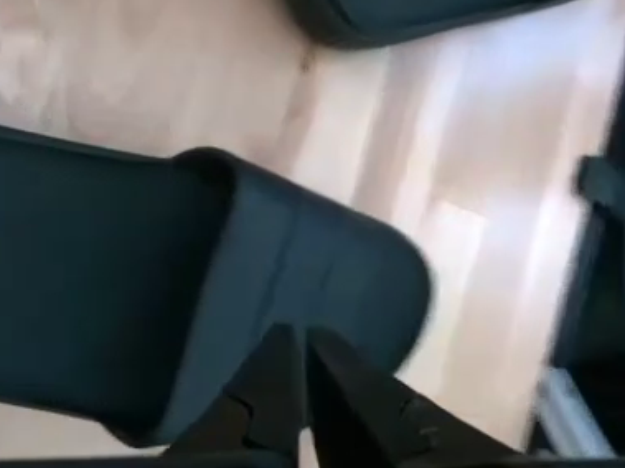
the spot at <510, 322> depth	0.34 metres
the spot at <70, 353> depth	0.18 metres
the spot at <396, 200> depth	0.28 metres
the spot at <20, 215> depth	0.17 metres
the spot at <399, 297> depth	0.24 metres
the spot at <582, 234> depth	0.37 metres
